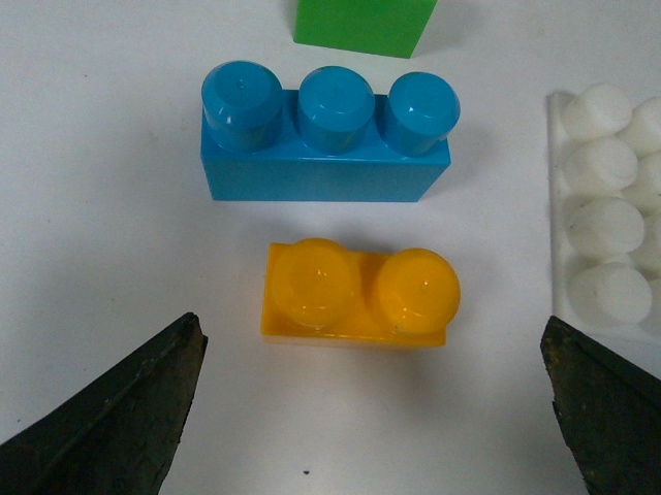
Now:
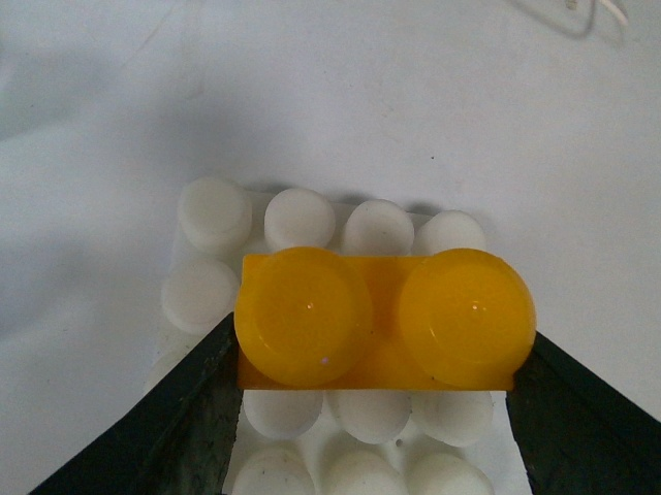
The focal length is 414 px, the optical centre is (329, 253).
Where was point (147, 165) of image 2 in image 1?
[520, 89]
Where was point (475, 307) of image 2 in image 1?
moved
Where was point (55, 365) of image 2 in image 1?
[493, 215]
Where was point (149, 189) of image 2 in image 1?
[525, 105]
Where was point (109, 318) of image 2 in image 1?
[520, 188]
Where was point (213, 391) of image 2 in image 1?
on the gripper
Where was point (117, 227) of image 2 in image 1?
[511, 128]
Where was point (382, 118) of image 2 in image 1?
out of view
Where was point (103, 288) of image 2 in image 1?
[512, 168]
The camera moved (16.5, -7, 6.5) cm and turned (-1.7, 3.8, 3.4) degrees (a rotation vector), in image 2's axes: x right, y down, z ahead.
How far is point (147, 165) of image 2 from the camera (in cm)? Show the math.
In image 1: (520, 89)
Lens distortion: small
Corrected for the turn = (520, 89) rotated by (1.7, -3.8, -3.4) degrees = (480, 69)
Shift in x = 480 - 147 = 333 px
Pixels from centre = 480 - 329 = 151 px
Depth = (focal length * move right - pixels from centre * move ahead) / shift = (414 * 16.5 - 151 * 6.5) / 333 = (6831 - 981.5) / 333 = 5849.5 / 333 = 17.6 cm
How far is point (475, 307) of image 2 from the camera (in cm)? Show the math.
In image 1: it moved, so can't triangulate
Depth by eye: about 7.7 cm
